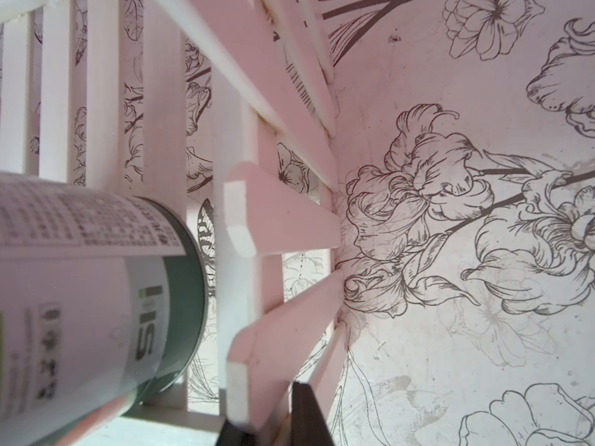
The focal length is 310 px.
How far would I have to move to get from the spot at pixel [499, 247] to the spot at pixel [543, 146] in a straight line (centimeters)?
6.3 centimeters
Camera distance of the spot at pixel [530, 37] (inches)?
8.3 inches
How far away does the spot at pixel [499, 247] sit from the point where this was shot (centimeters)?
20.8 centimeters
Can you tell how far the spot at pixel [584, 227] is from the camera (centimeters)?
19.7 centimeters
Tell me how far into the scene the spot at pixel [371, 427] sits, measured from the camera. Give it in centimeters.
22.0 centimeters
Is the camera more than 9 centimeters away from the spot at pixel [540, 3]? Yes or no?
Yes
